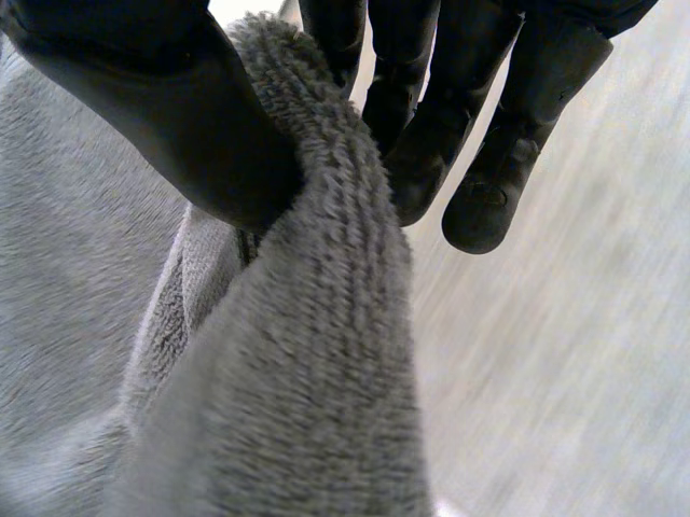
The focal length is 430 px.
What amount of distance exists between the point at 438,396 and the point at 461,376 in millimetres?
44

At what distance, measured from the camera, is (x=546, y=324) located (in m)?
0.527

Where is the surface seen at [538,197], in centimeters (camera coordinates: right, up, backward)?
(26.3, 7.7, -56.4)

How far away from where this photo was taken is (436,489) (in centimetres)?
55.2

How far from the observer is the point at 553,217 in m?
0.549

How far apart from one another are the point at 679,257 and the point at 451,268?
0.855ft

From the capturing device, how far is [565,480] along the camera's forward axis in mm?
482

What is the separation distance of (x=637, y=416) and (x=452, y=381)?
0.680 ft

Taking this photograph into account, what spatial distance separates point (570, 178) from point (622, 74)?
0.481ft

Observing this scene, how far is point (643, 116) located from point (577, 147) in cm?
7.8

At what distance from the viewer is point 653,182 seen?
49.9cm

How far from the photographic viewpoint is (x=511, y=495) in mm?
507

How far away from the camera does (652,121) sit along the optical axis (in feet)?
1.682

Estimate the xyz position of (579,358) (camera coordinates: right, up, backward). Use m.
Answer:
(0.283, -0.123, -0.501)

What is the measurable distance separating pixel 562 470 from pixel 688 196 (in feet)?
1.133

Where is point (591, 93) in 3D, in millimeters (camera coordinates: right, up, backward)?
(330, 214, -556)

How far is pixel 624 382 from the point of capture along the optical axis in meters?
0.473

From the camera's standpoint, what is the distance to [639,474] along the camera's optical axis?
450 millimetres
